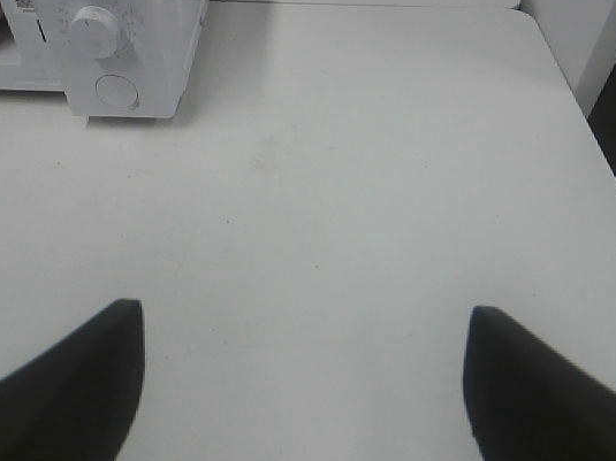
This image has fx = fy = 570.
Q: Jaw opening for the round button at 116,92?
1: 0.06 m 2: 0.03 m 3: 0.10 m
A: 2
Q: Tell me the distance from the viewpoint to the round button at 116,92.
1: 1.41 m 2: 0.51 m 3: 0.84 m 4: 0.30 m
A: 2
